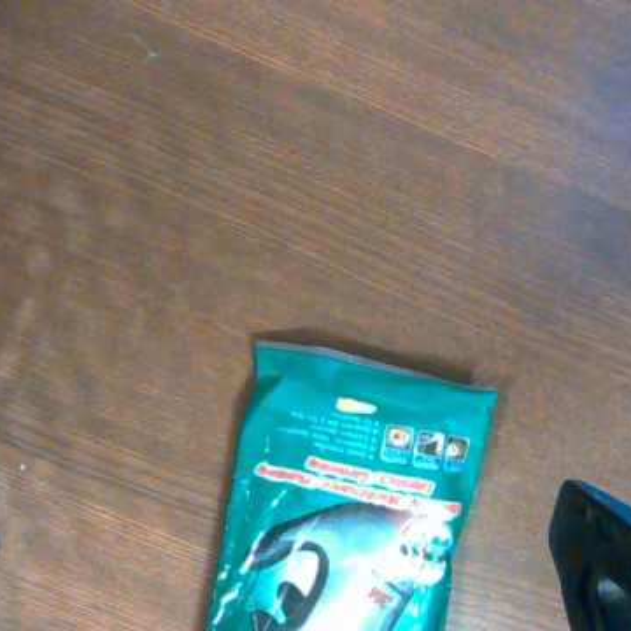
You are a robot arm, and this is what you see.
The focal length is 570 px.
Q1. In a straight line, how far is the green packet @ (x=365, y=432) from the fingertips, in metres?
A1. 0.225

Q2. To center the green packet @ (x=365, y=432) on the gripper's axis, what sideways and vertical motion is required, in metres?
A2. right 0.050 / down 0.123

